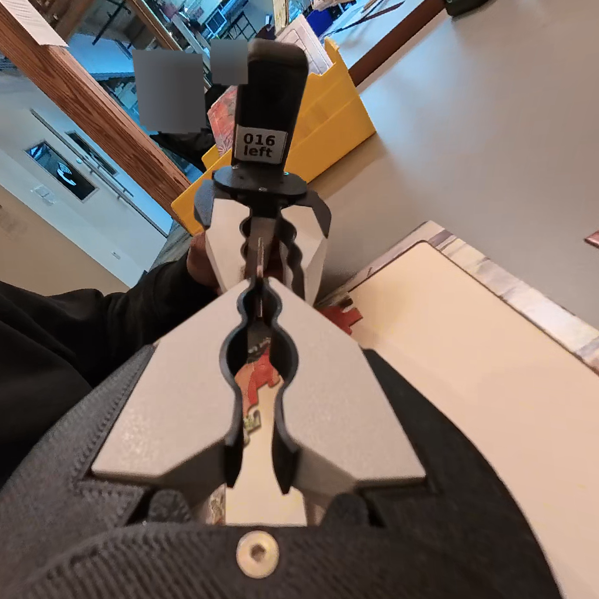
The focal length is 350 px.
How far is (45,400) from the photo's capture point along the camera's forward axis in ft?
0.903

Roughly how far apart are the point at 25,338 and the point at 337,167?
1.310 ft

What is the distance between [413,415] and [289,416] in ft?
0.088

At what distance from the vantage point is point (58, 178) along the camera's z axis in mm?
3847

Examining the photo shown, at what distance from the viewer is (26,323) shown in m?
0.333

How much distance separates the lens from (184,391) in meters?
0.077

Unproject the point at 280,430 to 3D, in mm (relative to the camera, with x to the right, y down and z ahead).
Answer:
(-4, 27, 72)

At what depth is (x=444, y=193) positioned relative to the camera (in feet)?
0.912

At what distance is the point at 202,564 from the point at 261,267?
0.135 meters

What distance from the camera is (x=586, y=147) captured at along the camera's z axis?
0.223 metres

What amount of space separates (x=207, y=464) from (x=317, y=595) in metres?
0.030

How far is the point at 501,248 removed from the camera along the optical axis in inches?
8.25

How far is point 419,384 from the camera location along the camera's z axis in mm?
181

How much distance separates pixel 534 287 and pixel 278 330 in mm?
141

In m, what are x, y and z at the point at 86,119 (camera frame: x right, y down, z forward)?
(-1.020, -0.850, 1.591)

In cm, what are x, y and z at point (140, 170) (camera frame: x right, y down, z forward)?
(-82.7, -66.1, 174.6)

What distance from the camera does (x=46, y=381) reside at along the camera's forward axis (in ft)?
0.955

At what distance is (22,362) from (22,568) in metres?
0.326
